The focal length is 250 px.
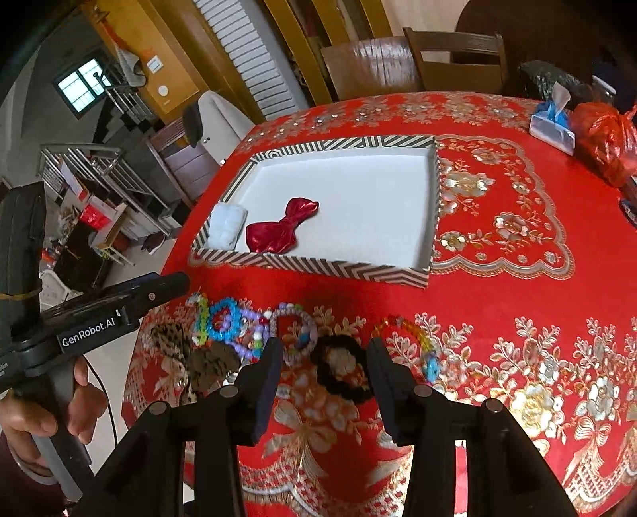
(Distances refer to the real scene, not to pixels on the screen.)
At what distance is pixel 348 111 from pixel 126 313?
1.916 ft

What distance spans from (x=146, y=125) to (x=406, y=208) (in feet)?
12.360

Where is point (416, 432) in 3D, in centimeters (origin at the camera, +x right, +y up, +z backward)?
(3.0, -4.7, -6.3)

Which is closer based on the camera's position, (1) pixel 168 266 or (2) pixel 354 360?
(2) pixel 354 360

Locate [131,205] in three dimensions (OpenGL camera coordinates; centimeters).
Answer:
(-177.8, 72.8, -171.3)

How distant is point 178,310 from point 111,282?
2967 millimetres

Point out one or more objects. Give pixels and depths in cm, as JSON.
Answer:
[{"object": "red tablecloth", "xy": [498, 302], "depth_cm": 19.1}, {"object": "black scrunchie", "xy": [342, 370], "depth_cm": 21.5}]

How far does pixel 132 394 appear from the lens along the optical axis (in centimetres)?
28.8

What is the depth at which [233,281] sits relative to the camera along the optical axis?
1.041ft

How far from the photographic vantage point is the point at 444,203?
0.866ft

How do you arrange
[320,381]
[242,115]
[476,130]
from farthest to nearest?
[242,115], [476,130], [320,381]

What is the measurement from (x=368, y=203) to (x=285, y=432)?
0.920 feet

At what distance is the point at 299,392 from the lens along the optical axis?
0.218m

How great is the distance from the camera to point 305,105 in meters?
1.026

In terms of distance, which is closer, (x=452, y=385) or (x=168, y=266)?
(x=452, y=385)

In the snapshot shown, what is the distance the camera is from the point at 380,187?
1.003 ft

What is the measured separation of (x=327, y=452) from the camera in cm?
18.2

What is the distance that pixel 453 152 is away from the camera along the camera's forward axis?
0.303m
